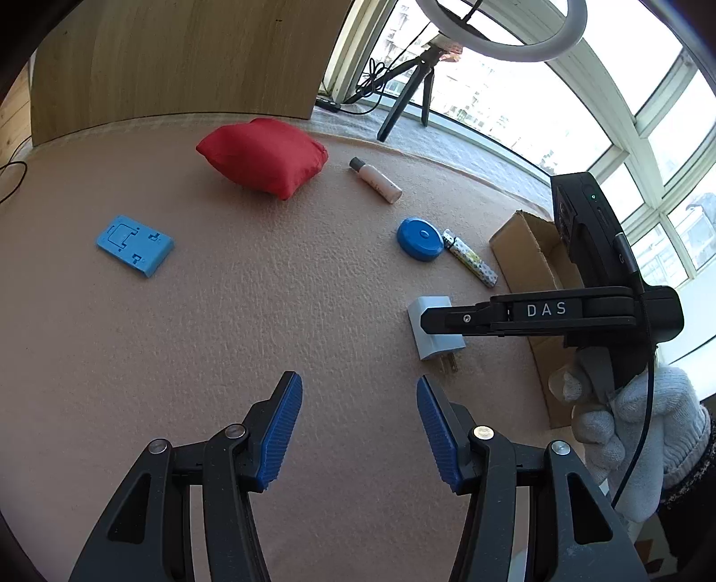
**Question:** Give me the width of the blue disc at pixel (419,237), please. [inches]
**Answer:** 1.9 inches

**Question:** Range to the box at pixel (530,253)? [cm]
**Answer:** 26.3 centimeters

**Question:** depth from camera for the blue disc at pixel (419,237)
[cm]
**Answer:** 26.0 centimeters

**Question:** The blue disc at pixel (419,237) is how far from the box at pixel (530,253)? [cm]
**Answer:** 13.5 centimeters

